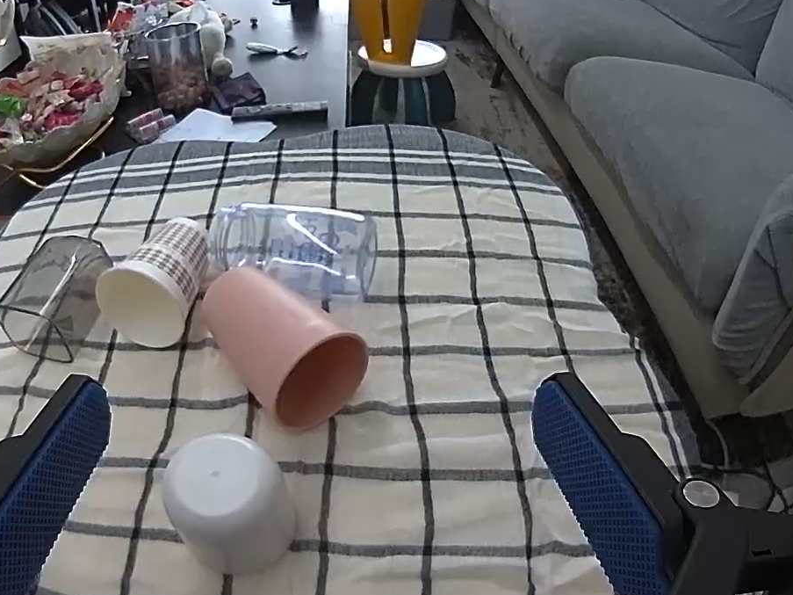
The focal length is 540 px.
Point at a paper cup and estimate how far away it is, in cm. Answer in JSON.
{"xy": [148, 292], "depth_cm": 36.4}
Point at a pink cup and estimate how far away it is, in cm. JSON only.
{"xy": [285, 336], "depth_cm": 30.9}
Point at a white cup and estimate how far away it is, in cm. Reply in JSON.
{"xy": [227, 498], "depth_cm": 23.1}
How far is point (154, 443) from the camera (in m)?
0.324
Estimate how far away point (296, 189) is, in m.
0.538
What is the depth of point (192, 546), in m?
0.240
